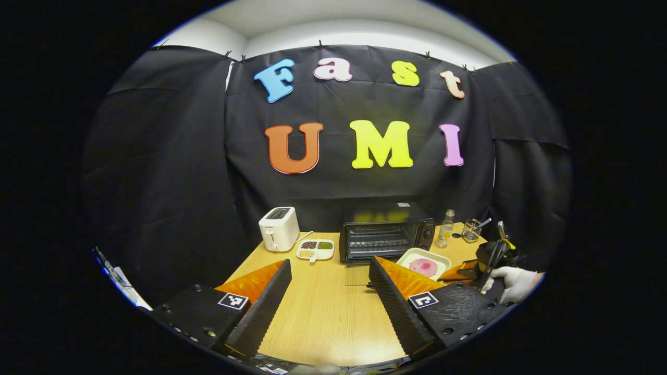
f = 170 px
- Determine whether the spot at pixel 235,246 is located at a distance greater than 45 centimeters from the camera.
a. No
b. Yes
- b
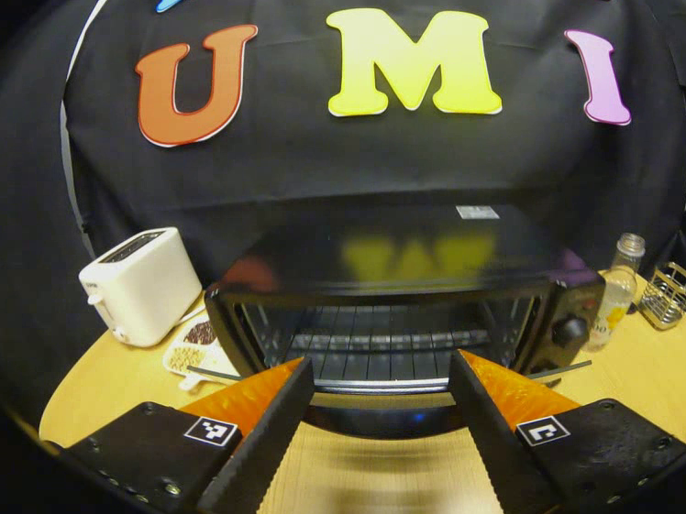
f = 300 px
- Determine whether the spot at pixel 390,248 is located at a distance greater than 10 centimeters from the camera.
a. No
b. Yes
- b
